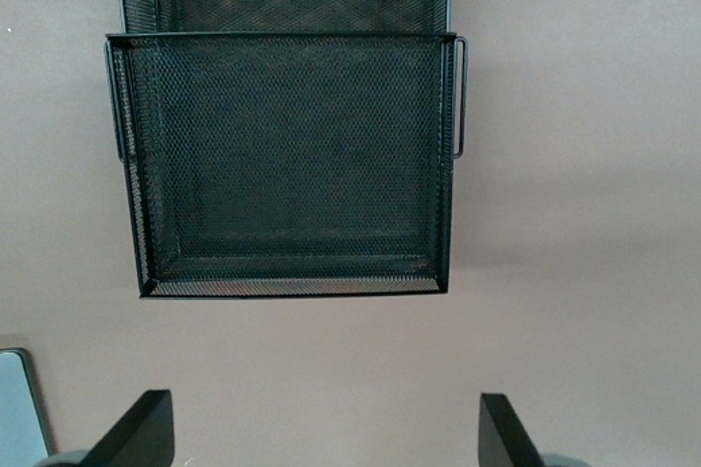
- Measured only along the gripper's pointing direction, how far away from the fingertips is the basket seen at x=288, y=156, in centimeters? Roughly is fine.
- Around 37 cm
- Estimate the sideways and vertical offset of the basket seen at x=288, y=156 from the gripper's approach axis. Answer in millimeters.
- Left 62 mm / up 77 mm
